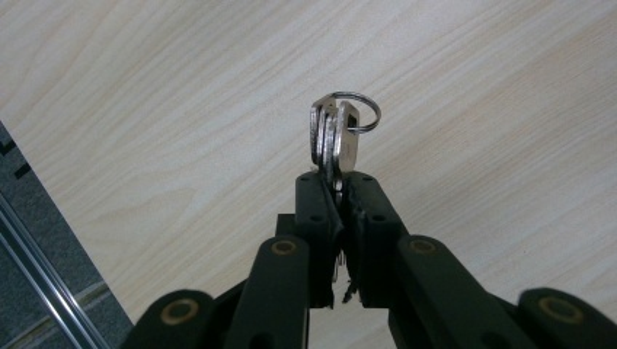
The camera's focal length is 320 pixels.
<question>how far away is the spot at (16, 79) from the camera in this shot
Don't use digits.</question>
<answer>Eight inches</answer>
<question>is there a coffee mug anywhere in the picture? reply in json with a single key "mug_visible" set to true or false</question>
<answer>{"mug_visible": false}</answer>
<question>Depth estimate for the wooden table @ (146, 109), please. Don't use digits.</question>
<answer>Eight inches</answer>
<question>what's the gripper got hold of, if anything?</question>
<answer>a bunch of keys on a ring</answer>
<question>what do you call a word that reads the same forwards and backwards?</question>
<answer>it's called a palindrome, like "level".</answer>
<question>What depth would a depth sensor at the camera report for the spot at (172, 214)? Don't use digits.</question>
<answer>Eight inches</answer>
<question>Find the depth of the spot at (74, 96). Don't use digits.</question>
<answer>Eight inches</answer>
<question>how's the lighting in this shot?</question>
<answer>it's a bit dim overall, and the gripper looks very dark against the paler surface.</answer>
